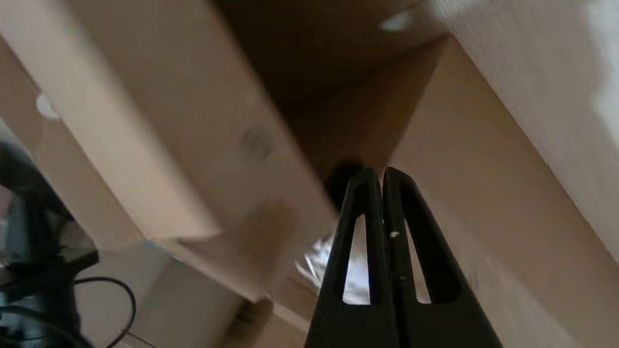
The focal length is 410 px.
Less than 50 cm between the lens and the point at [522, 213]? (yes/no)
yes
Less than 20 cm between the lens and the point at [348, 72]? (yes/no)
no
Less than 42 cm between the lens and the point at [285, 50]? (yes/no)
yes
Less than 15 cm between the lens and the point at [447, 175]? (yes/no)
no
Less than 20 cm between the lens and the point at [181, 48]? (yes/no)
yes
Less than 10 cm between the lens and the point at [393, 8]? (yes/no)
no
